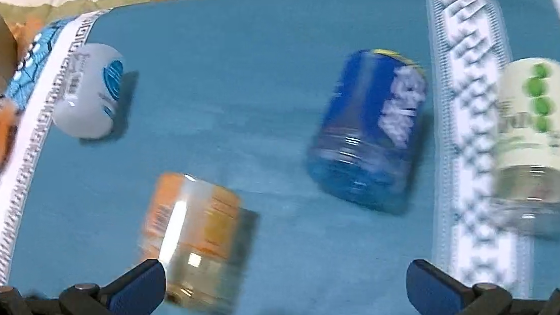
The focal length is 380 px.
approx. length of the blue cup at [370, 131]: 10.4 cm
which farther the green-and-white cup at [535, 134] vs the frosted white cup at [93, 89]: the frosted white cup
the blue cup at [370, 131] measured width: 6.0 cm
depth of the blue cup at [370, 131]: 21.3 cm
